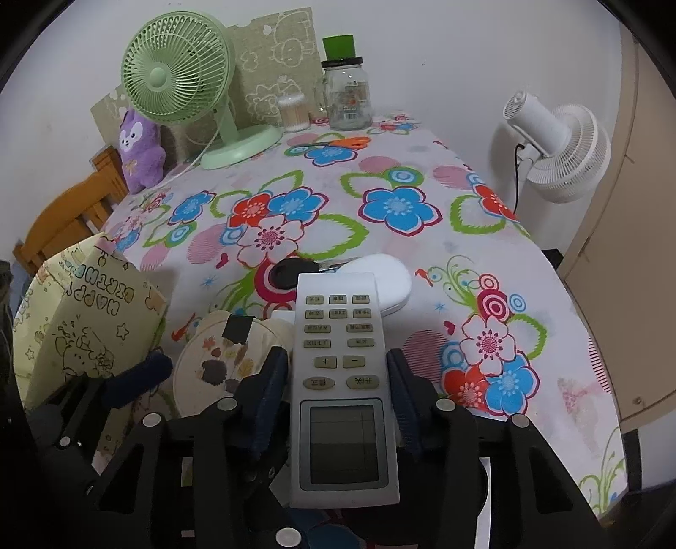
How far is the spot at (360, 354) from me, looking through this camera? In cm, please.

11.6 cm

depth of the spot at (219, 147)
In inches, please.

16.5 in

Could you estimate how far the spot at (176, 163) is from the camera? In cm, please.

50.4 cm

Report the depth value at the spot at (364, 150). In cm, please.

34.3 cm

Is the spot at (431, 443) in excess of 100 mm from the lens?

Nope

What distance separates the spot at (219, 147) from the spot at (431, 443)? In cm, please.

54.5 cm

